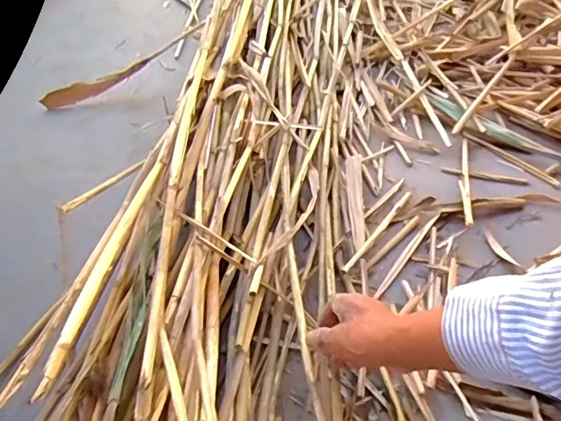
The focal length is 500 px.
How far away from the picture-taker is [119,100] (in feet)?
3.095

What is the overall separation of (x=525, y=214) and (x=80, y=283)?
2.000 feet

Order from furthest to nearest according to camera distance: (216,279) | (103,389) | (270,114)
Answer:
(270,114), (216,279), (103,389)

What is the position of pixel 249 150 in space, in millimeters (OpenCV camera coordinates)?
(-43, -84, 696)

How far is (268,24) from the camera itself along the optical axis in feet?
2.977

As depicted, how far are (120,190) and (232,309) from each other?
28.7 centimetres

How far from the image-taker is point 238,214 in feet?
2.338

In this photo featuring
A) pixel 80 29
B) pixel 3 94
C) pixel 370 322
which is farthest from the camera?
pixel 80 29

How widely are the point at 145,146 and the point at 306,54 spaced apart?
33.2 centimetres

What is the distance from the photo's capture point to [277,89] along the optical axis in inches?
32.24

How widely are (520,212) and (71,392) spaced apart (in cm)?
63.5

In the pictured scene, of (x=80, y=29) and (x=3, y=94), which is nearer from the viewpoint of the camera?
(x=3, y=94)

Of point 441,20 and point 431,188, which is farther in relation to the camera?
point 441,20

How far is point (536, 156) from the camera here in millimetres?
775

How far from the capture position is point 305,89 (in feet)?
2.782

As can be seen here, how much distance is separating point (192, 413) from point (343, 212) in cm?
36.8

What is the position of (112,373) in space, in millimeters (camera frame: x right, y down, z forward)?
(-186, 181, 556)

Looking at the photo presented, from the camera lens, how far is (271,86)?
0.822 meters

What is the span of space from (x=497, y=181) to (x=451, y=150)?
0.085 metres

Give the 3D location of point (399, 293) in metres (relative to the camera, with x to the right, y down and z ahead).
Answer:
(0.163, 0.114, 0.690)

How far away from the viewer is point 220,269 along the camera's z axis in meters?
0.622

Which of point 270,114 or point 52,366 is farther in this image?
point 270,114

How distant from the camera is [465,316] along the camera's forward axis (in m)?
0.381
